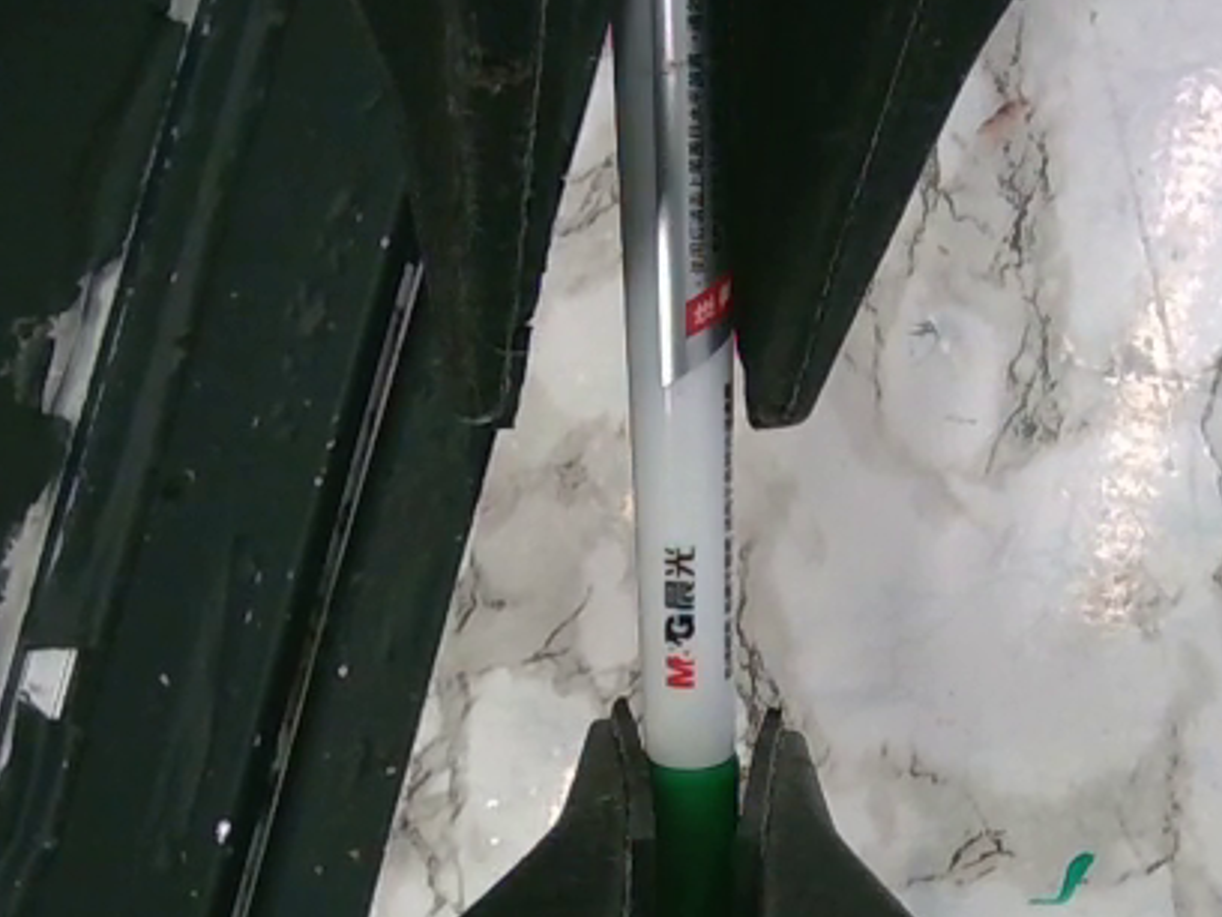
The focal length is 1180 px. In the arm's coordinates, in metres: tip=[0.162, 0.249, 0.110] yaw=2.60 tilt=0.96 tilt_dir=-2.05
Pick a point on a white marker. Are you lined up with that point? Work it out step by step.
White marker: at (684, 480)
Going straight down, the gripper lands at: (782, 741)
Offset right in the image: about 0.001 m
Offset up in the image: about 0.029 m
Image right, in the arm's axes = (cos(yaw), sin(yaw)) = (cos(2.60), sin(2.60)) = (-0.857, 0.516)
Image up, in the arm's axes = (-sin(yaw), cos(yaw)) = (-0.516, -0.857)
Move = offset right * image right + offset up * image up = 0.001 * (-0.857, 0.516) + 0.029 * (-0.516, -0.857) = (-0.016, -0.024) m
New position = tip + move = (0.162, 0.249) + (-0.016, -0.024) = (0.146, 0.225) m
Distance to move = sqrt((-0.016)^2 + (-0.024)^2) = 0.029 m
Lined up (within 0.02 m)? 0.029 >= 0.02, so no
